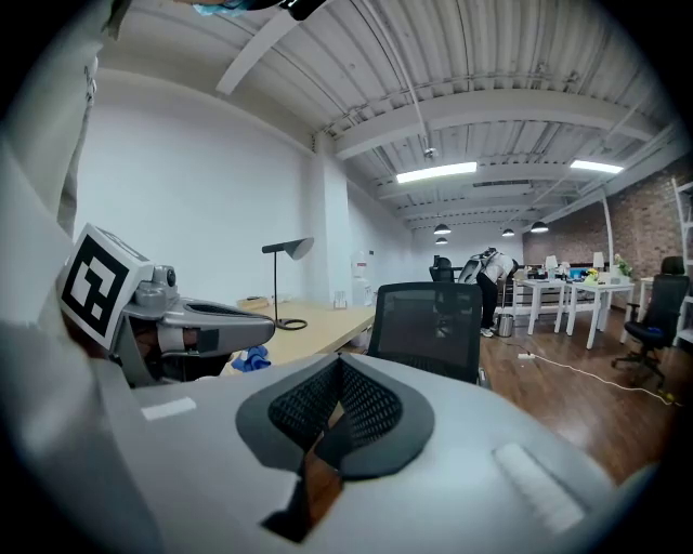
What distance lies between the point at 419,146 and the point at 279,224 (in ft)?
8.296

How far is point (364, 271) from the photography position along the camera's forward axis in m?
2.701

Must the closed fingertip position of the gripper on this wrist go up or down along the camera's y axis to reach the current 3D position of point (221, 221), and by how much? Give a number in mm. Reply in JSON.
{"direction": "up", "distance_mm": 487}

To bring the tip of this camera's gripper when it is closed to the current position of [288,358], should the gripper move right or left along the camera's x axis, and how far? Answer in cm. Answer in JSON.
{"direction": "left", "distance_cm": 18.7}

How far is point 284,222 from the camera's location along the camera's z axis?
1659 millimetres

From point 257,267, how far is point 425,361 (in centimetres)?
146.5

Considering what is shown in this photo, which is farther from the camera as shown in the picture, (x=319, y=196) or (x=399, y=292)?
(x=319, y=196)

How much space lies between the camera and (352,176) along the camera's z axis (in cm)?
274.3

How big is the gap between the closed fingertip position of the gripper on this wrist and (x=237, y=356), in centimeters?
62.1

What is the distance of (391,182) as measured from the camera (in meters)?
3.431

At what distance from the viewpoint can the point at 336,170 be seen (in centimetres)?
201.6

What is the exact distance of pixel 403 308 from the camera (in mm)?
746

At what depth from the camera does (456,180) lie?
267.2 cm

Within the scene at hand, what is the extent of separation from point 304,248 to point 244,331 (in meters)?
0.744

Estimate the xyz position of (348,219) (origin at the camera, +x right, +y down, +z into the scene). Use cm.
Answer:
(7.4, -76.9, 222.1)

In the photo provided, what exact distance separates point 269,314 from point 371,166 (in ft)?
10.245

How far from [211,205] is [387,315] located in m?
1.506

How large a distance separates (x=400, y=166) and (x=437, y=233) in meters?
2.332

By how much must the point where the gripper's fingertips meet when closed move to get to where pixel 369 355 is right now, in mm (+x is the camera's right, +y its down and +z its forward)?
(138, 345, 636)

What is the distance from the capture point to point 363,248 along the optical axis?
315.3 cm

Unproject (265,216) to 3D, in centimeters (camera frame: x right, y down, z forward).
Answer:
(-75.7, -56.2, 147.7)

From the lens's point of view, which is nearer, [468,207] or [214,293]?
[214,293]

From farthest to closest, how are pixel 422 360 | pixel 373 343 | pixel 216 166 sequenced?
pixel 216 166 > pixel 373 343 > pixel 422 360

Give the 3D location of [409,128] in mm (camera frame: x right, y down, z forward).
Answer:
(748, -1631, 1392)

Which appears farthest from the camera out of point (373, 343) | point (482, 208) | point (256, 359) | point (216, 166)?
point (482, 208)

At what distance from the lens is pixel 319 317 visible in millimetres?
1029

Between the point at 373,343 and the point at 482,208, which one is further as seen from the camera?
the point at 482,208
